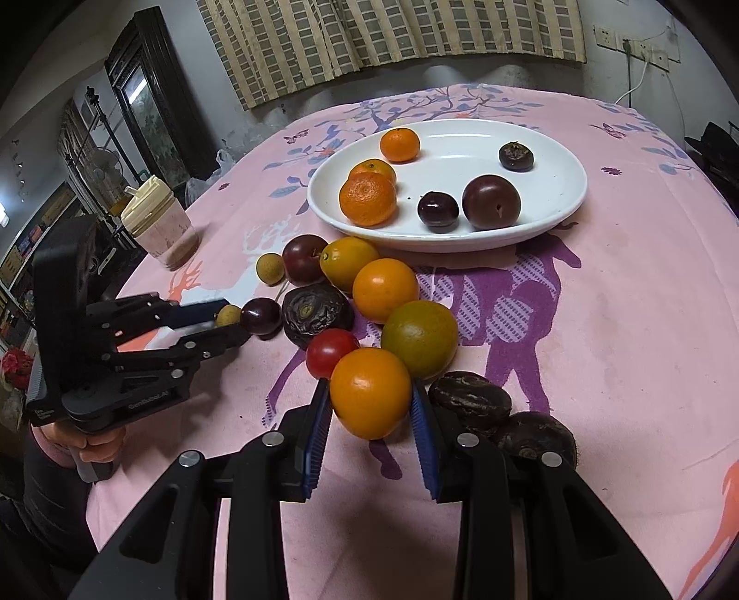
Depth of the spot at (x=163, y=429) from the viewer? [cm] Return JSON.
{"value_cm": 16.7}

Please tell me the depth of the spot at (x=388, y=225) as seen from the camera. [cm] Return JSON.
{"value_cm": 21.6}

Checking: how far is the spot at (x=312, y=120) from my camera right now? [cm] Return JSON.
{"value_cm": 56.5}

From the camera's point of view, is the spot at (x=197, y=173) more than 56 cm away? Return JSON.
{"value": true}

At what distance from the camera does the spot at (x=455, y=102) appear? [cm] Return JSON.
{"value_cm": 40.6}

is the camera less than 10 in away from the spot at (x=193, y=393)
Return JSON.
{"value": true}

